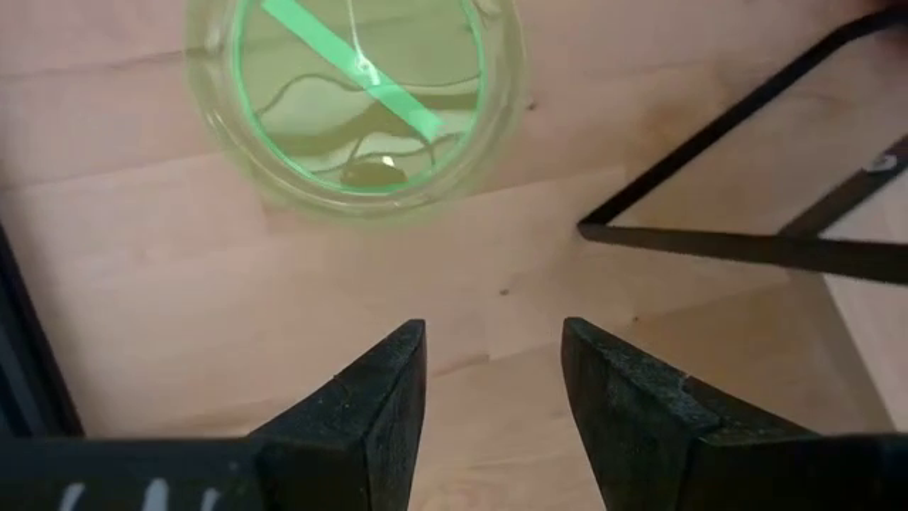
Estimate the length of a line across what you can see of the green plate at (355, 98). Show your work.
Actual size ≈ 15.7 cm
Edge pixels: (202, 109), (518, 109)
Size in pixels = 518 − 202 = 316 px
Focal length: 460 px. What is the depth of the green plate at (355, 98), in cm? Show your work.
Depth = focal length × actual size / size in pixels = 460 × 15.7 / 316 = 22.9 cm
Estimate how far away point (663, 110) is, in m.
0.259
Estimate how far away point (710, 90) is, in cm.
26.2
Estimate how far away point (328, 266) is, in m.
0.241
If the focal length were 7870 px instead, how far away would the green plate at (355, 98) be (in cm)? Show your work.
Depth = focal length × actual size / size in pixels = 7870 × 15.7 / 316 = 391.0 cm
